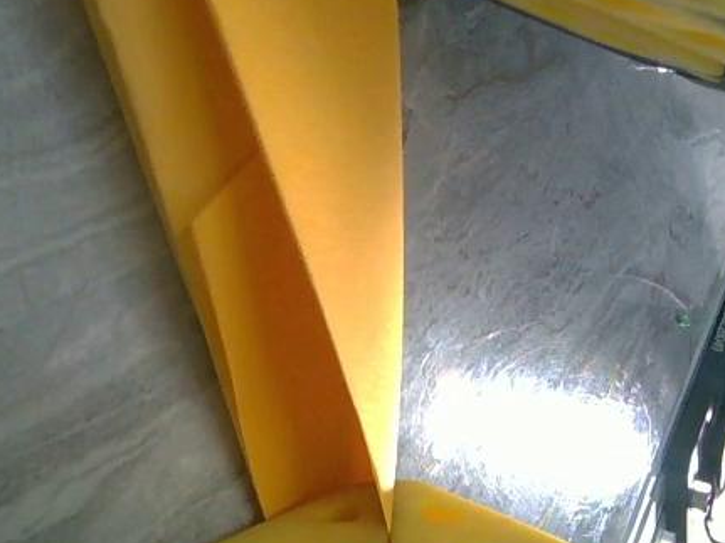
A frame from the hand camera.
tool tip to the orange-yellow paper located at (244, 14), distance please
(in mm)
68

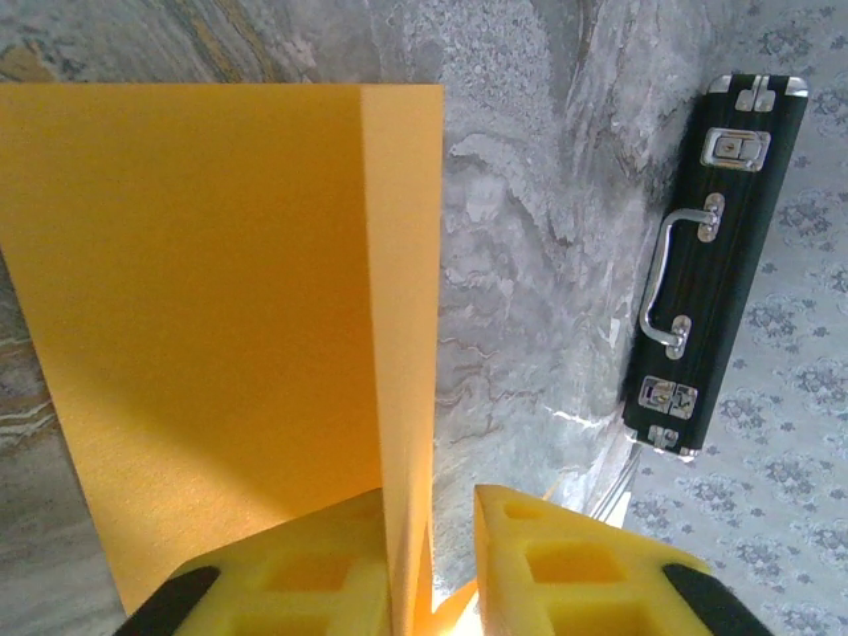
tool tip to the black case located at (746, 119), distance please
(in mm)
393

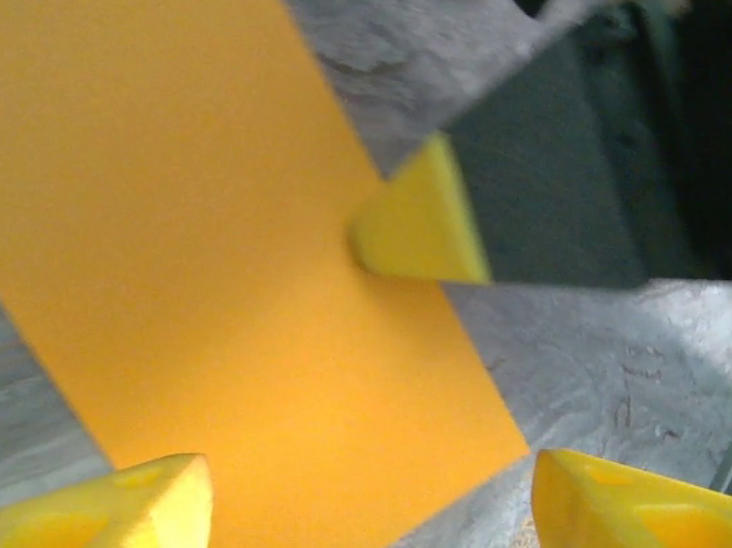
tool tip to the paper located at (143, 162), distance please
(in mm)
97

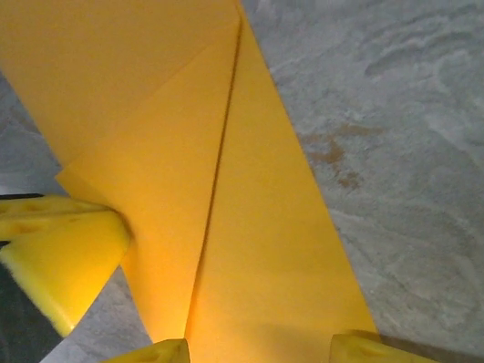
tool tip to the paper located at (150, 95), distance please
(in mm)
76

